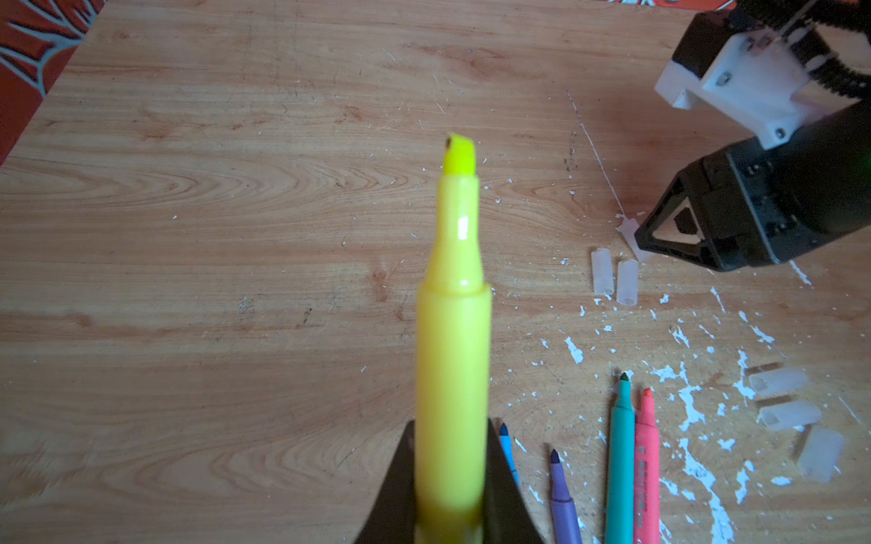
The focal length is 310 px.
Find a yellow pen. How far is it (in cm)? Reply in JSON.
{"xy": [455, 299], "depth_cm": 5.5}
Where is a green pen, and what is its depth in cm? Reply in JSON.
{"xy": [621, 454], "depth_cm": 21.1}
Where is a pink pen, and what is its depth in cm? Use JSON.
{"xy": [648, 474], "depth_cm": 20.7}
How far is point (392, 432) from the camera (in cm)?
21.2
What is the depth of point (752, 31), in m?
0.180
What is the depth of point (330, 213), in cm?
27.5
